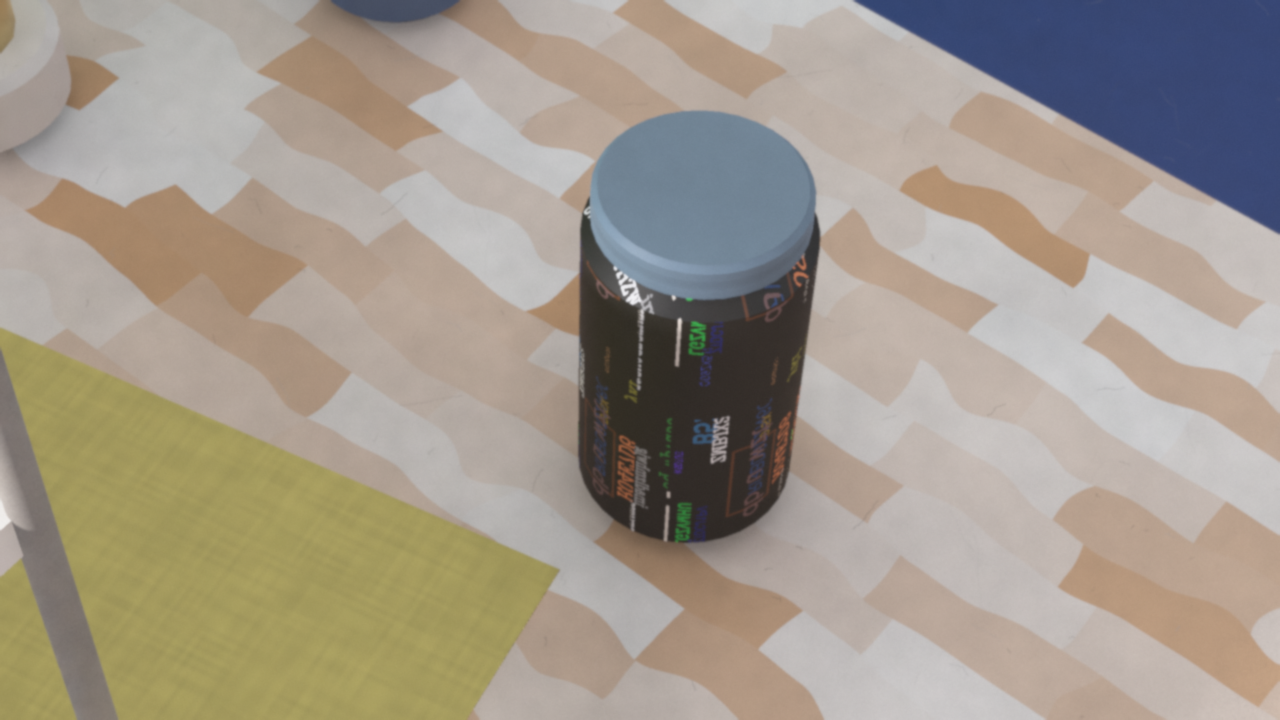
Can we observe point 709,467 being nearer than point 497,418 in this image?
Yes

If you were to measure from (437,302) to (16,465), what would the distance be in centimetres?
31.8

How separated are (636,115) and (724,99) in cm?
3.7

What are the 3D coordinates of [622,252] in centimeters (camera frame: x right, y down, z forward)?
(-0.5, -3.2, 63.5)

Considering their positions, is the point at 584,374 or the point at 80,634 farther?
the point at 584,374

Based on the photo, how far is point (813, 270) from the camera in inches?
25.86

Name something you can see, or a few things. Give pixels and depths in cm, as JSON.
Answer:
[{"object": "jar", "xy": [693, 322], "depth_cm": 64.0}]

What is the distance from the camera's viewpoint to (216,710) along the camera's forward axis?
690 mm

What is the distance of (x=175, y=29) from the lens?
89.0 centimetres

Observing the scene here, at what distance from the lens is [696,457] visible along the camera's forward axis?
2.270 ft

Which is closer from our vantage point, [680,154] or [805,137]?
[680,154]

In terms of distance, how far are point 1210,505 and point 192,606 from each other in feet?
1.145

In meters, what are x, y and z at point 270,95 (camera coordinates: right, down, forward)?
(-0.148, -0.106, 0.867)

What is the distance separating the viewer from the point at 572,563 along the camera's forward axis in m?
0.730

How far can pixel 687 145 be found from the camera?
0.658 meters

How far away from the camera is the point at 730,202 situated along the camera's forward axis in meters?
0.643

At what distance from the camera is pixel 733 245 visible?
2.075 feet

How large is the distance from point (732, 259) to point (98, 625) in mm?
248
